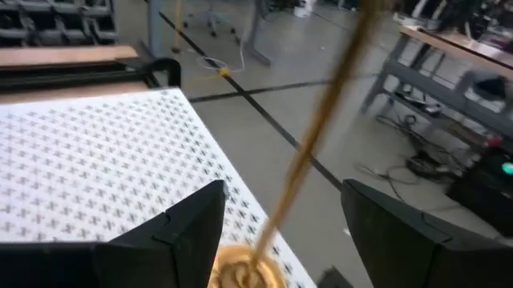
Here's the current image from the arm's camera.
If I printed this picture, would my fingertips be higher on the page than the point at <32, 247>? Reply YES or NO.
YES
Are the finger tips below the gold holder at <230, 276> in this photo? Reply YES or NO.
NO
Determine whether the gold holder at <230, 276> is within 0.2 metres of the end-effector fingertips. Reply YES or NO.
YES
